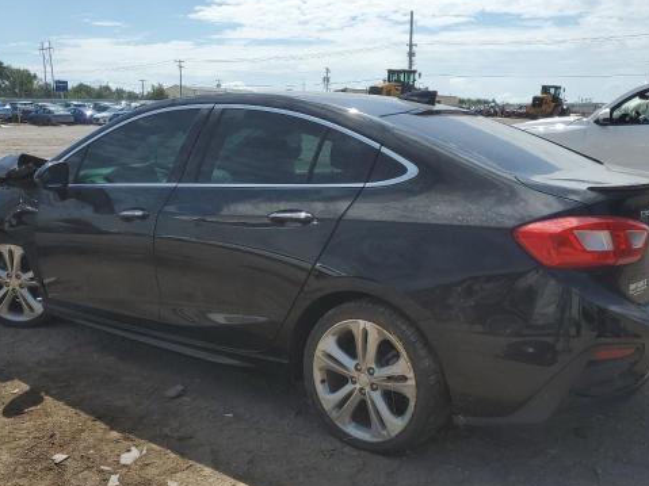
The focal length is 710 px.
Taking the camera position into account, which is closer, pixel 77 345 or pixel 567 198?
pixel 567 198

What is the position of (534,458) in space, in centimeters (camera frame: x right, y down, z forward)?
(95, 97, 319)

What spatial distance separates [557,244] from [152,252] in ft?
6.90

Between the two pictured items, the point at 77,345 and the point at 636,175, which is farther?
the point at 77,345

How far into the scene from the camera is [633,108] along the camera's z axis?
8.78m

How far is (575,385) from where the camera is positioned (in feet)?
8.92

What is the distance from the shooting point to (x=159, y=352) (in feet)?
14.8

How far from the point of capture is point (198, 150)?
3795 millimetres

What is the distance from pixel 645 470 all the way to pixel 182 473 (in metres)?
2.02

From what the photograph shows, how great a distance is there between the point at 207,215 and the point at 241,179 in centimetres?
25

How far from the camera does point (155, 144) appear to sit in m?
4.02

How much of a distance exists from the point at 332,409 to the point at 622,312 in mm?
1341

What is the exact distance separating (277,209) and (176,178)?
30.1 inches

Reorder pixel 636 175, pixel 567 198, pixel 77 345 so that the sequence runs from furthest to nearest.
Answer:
pixel 77 345 > pixel 636 175 > pixel 567 198

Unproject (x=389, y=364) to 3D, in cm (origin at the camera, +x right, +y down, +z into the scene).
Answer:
(29, 53, 311)

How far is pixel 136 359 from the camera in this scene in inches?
173

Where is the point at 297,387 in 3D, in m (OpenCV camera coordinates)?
(-0.15, 0.81, 3.96)

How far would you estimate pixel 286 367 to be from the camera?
11.3ft

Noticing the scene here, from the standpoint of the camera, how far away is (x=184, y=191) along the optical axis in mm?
3730

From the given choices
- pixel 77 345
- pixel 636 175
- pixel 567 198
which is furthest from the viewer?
pixel 77 345

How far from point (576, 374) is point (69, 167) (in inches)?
126

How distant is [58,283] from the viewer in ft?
14.5

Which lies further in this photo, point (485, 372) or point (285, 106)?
point (285, 106)
